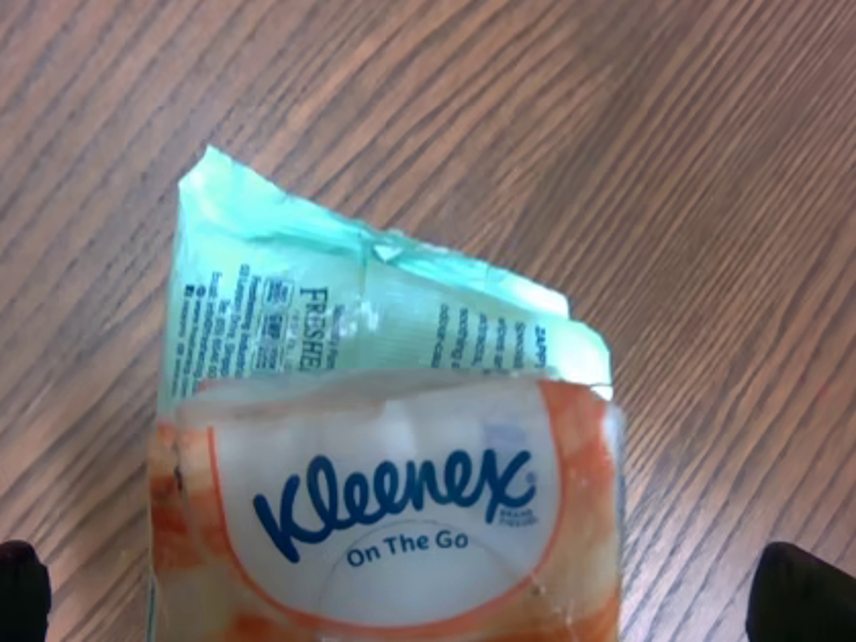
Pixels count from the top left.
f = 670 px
Along the gripper's pointing direction, would the teal packet at column 307, row 293 lie beyond a 0.9 cm advance? (yes/no) -> yes
Teleop check: in the wrist view, should I jog up or down to line up with the teal packet at column 307, row 293, and how far? -> up: 3.6 cm
Tell me if the teal packet at column 307, row 293 is further right than the fingers. (yes/no) -> no
From the camera's perspective on the wrist, up or down to point at the small white label at column 393, row 497? -> up
